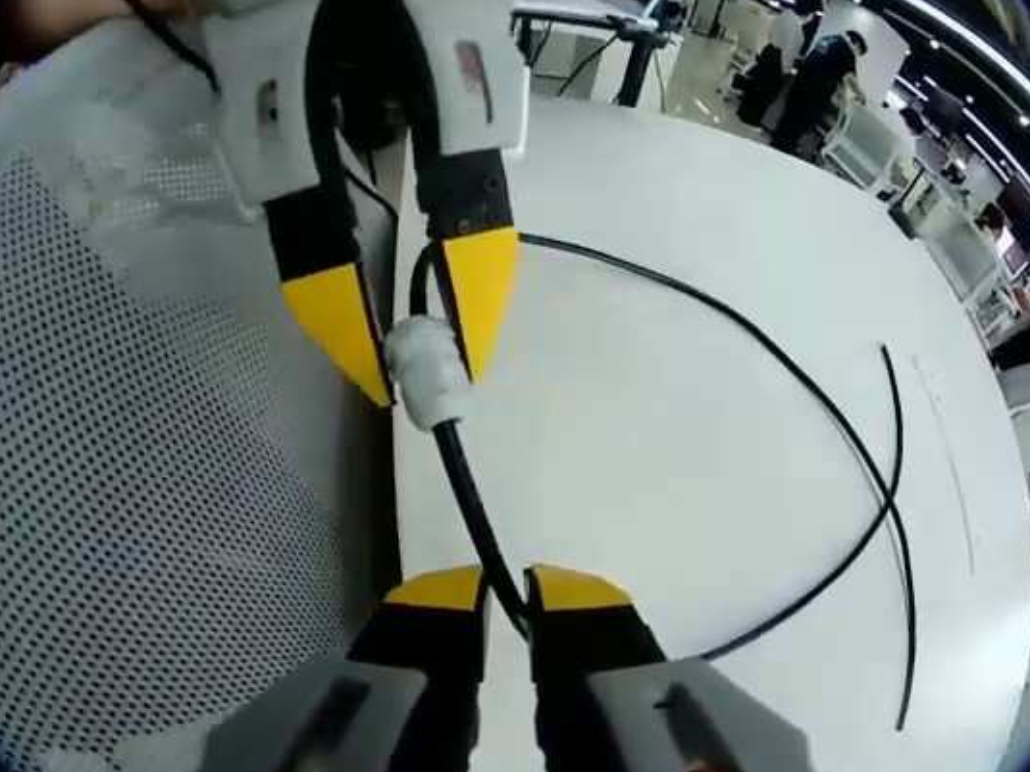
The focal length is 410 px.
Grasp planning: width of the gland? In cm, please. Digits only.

1.9

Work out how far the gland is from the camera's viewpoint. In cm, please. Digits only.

10.4

